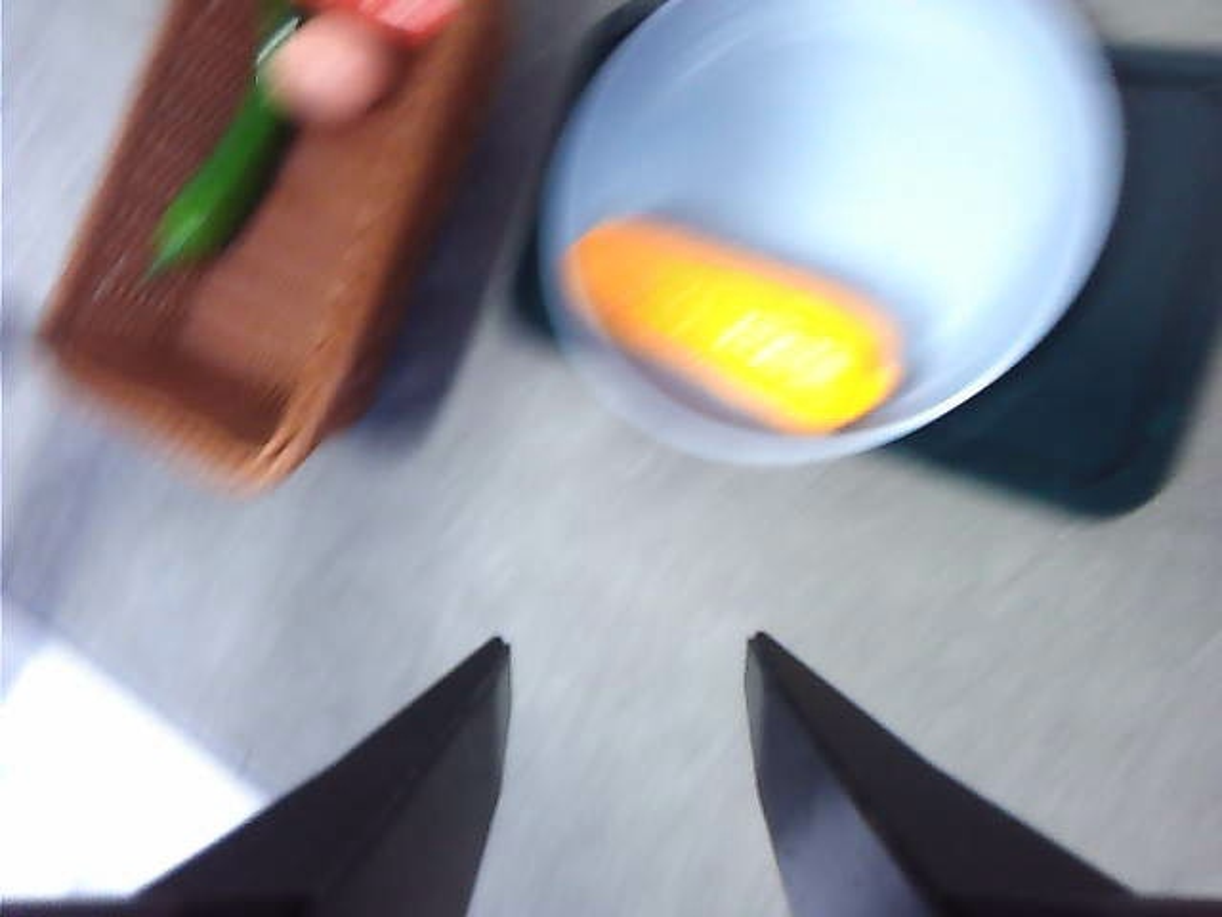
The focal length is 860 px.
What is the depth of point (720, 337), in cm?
30.2
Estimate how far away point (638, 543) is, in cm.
35.4
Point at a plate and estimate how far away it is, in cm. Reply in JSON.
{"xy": [841, 134], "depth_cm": 33.6}
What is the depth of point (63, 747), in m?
0.477
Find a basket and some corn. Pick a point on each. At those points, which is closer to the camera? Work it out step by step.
Basket: pixel (289, 268), depth: about 45.2 cm
Corn: pixel (736, 348), depth: about 29.8 cm
Comparison: 29.8 < 45.2
Closer to the camera: corn
